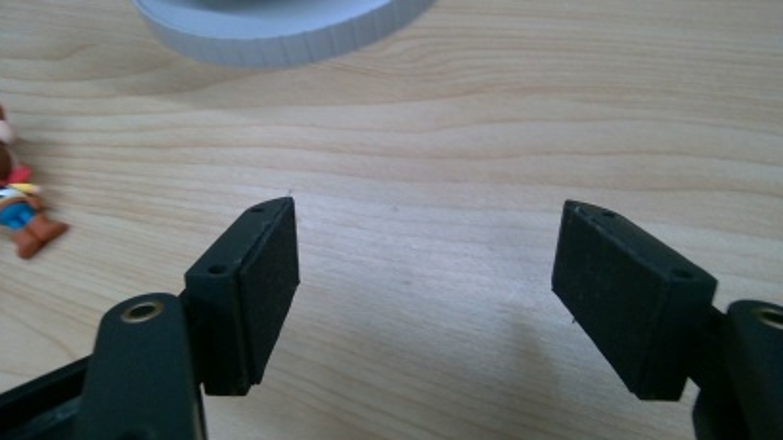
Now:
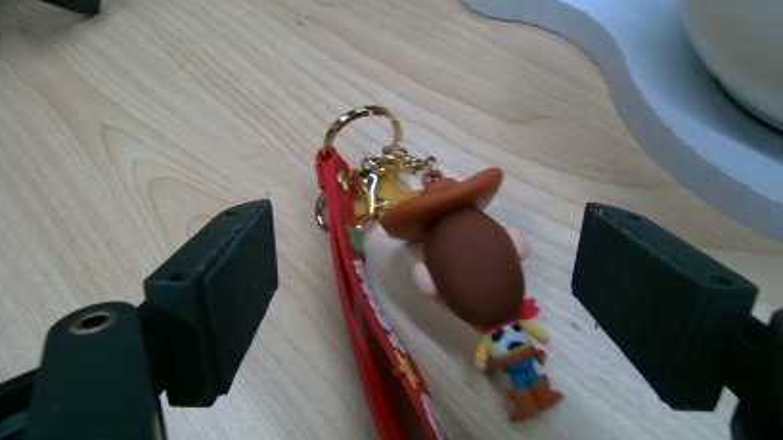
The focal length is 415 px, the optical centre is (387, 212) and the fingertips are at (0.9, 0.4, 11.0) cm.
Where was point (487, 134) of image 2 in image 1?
[33, 75]
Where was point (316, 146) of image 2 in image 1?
out of view
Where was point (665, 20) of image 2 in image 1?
out of view
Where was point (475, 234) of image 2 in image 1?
out of view
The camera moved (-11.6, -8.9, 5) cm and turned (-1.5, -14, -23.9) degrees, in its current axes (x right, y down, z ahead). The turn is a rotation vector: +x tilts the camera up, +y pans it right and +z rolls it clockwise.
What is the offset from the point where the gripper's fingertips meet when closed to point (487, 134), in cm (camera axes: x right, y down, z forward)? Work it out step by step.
Match in image 1: (33, 75)
Lens distortion: small
With the camera's turn undone = (33, 75) rotated by (1.5, 14, 23.9) degrees = (248, -14)
Disparity in x = 248 - 487 = -239 px
Pixels from centre = 248 - 387 = -139 px
Depth = (focal length × move right - pixels from centre × move ahead) / disparity = (415 × (-11.6) - (-139) × 5) / (-239) = (-4814 - (-695)) / (-239) = -4119 / (-239) = 17.2 cm
Right of the camera = (x - centre x) × depth / focal length = (487 - 387) × 17.2 / 415 = 4.1 cm
Down from the camera = (y - centre y) × depth / focal length = (134 - 212) × 17.2 / 415 = -3.2 cm
Offset = (right, down, depth) - fingertips = (4.1, -3.2, 17.2) - (0.9, 0.4, 11.0) = (3.2, -3.6, 6.2) cm
Would closing now pinch that exact spot? no
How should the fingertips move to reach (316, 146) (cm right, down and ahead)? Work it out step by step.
Match in image 1: out of view, so can't triangulate
Estimated depth ≈ 17.3 cm
Right of the camera = (x - centre x) × depth / focal length = (316 - 387) × 17.3 / 415 = -3.0 cm
Down from the camera = (y - centre y) × depth / focal length = (146 - 212) × 17.3 / 415 = -2.8 cm
Offset = (right, down, depth) - fingertips = (-3.0, -2.8, 17.3) - (0.9, 0.4, 11.0) = (-3.9, -3.2, 6.3) cm
Would closing now pinch that exact spot? no
